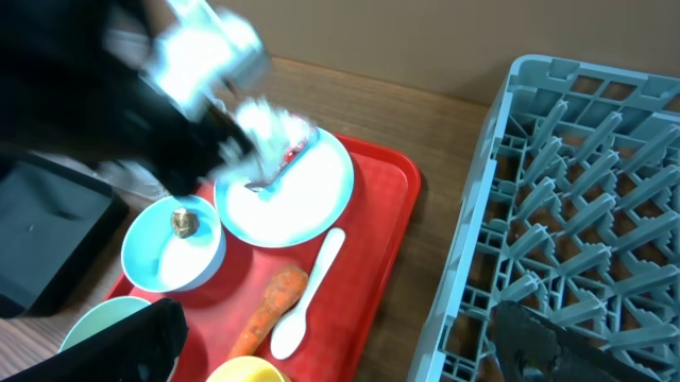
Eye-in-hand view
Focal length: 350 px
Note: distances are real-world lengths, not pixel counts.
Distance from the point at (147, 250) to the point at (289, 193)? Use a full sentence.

As the crow flies, the point at (289, 193) to the point at (147, 250) is 18.8 centimetres.

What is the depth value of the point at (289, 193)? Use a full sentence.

From the lens, the point at (289, 193) is about 45.5 centimetres away.

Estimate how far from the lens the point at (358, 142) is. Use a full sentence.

The camera is separated from the point at (358, 142) by 47.2 centimetres.

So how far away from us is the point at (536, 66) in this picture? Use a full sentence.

Measured from the camera, the point at (536, 66) is 40.3 centimetres away.

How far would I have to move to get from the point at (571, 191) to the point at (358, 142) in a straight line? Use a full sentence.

The direct distance between the point at (571, 191) and the point at (358, 142) works out to 26.3 centimetres.

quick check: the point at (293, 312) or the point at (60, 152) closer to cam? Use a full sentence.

Of the point at (293, 312) and the point at (60, 152), the lower depth value goes to the point at (60, 152).

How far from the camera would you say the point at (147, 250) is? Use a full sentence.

From the viewpoint of this photo, the point at (147, 250) is 42.1 centimetres away.

